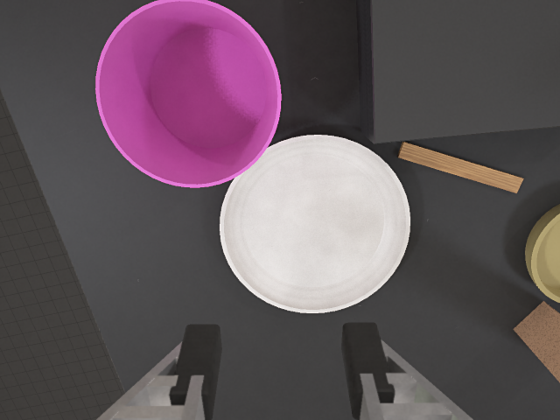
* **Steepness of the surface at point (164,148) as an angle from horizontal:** 83°
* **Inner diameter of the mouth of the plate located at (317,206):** 0.14 m
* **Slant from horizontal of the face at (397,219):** 41°
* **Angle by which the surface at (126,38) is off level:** 84°
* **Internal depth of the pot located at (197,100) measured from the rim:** 0.08 m
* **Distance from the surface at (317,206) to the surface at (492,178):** 0.14 m
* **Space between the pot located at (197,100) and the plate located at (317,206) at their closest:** 0.01 m
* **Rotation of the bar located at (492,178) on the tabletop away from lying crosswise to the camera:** 17°
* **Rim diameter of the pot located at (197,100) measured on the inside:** 0.10 m
